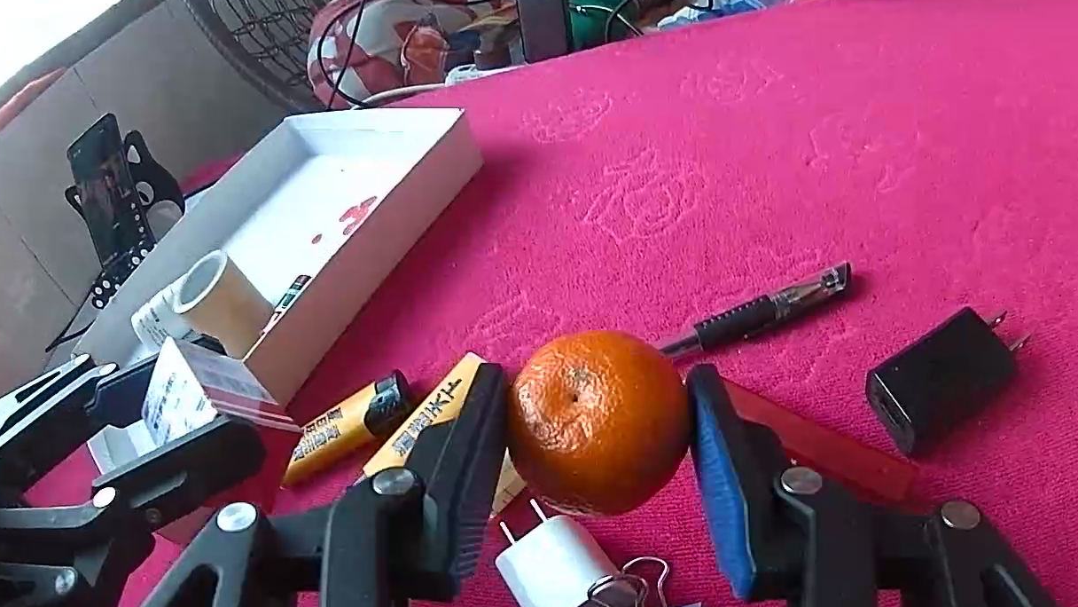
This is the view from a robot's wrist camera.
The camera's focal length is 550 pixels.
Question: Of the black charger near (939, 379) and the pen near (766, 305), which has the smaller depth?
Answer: black charger

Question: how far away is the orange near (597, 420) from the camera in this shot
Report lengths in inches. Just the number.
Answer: 4.1

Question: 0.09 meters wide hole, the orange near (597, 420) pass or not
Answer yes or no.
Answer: Yes

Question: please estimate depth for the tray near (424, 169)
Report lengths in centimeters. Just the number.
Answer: 29.9

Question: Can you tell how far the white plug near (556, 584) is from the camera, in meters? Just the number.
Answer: 0.124

